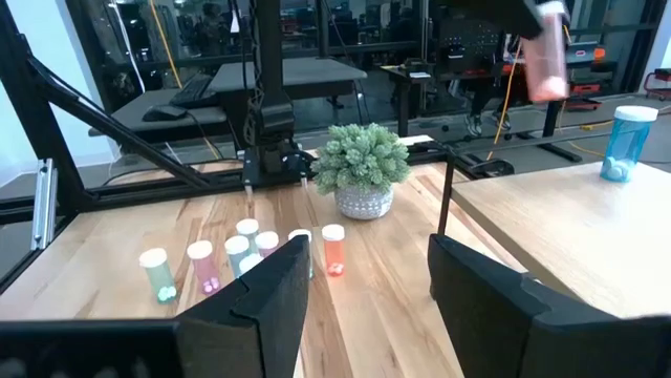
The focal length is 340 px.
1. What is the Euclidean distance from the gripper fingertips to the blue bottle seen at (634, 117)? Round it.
About 12 inches.
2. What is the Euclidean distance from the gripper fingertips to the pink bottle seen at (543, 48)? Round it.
Approximately 10 inches.
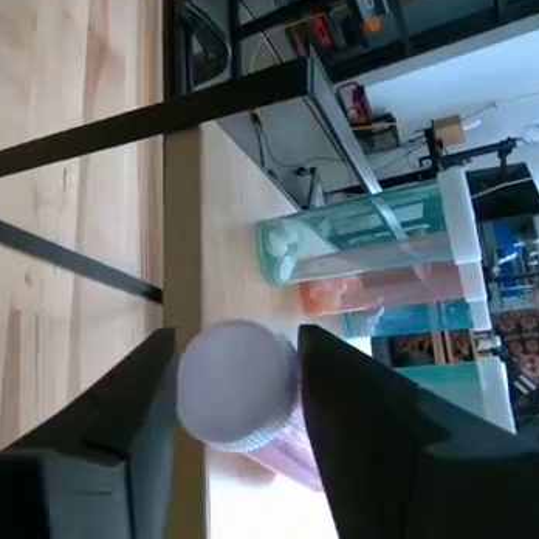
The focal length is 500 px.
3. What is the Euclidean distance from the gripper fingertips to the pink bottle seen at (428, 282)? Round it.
About 4 inches.
